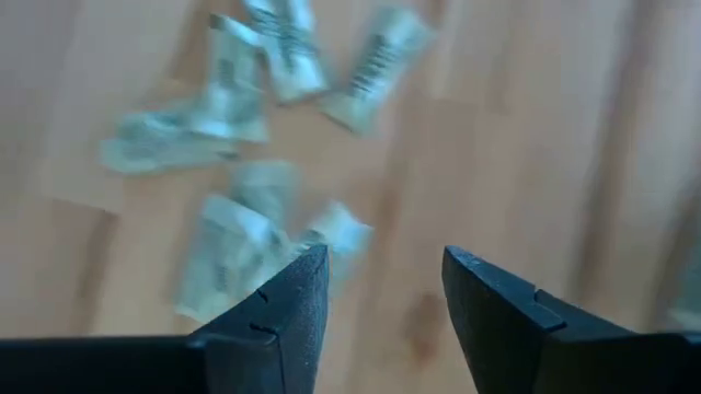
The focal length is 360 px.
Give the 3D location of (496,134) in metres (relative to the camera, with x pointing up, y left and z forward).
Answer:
(0.031, -0.069, 0.173)

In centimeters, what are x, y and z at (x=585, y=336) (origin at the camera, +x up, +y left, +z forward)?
(-2.2, -3.7, 5.6)

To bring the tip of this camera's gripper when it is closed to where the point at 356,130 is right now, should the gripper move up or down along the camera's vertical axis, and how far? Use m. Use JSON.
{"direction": "up", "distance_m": 0.051}

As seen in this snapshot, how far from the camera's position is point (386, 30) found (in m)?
0.172

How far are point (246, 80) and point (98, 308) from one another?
0.130m

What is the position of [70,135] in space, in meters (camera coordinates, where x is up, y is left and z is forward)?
(0.030, 0.138, 0.170)

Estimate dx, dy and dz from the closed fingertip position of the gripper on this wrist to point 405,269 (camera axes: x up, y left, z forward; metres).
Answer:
(-0.016, -0.014, 0.063)

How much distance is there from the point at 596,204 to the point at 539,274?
4.5 centimetres

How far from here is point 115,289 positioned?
0.556 feet

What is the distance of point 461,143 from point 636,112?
8.9 cm

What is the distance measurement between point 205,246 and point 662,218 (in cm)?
22.1

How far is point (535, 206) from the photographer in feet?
0.569

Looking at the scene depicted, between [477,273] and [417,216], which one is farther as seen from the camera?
[417,216]

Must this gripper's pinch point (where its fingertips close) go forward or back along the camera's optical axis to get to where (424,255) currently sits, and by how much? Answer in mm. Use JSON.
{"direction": "forward", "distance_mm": 63}

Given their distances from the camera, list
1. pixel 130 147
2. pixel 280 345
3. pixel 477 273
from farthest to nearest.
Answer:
pixel 130 147 → pixel 477 273 → pixel 280 345

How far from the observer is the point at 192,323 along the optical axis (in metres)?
0.169

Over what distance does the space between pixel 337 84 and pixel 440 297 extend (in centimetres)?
11.4

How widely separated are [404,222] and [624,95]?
0.126 m

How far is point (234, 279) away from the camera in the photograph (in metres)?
0.161

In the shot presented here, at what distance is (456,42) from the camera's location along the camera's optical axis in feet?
0.570

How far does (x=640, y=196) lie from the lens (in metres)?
0.174

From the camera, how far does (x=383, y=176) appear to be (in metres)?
0.172

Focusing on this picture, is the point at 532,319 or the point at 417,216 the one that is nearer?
the point at 532,319

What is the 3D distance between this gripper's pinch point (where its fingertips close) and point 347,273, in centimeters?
6.6

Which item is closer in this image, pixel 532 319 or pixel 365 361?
pixel 532 319

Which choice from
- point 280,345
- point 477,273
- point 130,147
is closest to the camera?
point 280,345

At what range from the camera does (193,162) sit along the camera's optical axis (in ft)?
0.553
